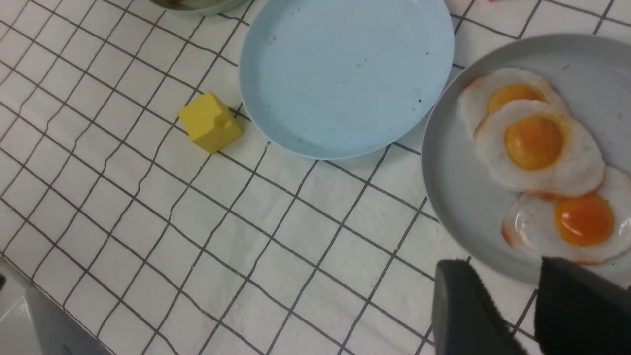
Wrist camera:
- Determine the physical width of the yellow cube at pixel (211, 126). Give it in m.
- roughly 0.040 m
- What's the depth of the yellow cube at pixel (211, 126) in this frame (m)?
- About 0.381 m from the camera.
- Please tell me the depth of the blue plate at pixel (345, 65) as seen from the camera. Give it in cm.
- Around 39.6 cm.
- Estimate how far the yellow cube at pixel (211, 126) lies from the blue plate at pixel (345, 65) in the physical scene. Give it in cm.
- Looks like 12.8 cm.
